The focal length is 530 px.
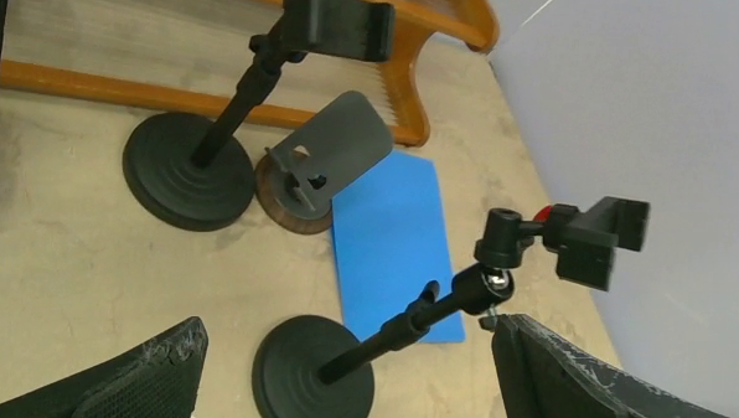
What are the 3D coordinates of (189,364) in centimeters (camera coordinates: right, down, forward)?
(-4.5, 3.9, 13.4)

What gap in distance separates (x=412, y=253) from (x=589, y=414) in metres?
0.492

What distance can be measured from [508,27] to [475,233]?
0.471 metres

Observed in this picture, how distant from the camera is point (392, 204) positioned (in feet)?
1.951

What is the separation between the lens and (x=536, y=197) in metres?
0.826

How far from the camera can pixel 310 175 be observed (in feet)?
1.566

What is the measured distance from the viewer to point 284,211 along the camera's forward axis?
501 mm

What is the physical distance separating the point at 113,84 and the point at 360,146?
20.7cm

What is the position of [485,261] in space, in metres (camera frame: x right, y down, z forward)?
(0.063, 0.028, 0.285)

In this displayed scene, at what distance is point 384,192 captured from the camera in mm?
595

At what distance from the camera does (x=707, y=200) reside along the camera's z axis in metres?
0.722

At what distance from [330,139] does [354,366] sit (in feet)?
0.641

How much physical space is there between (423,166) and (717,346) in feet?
1.587

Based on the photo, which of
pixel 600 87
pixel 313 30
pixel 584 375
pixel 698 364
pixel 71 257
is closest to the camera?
pixel 584 375

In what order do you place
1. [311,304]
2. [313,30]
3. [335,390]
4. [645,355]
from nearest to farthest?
[313,30]
[335,390]
[311,304]
[645,355]

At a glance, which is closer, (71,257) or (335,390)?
(71,257)

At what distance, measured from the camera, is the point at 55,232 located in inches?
15.10

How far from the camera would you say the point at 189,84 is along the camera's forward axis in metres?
0.517

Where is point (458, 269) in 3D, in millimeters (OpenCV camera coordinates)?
(107, 73, 633)

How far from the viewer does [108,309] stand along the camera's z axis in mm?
380

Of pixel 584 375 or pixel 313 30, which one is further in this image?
pixel 313 30

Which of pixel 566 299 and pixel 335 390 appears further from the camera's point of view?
pixel 566 299

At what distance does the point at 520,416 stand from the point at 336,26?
0.842 feet
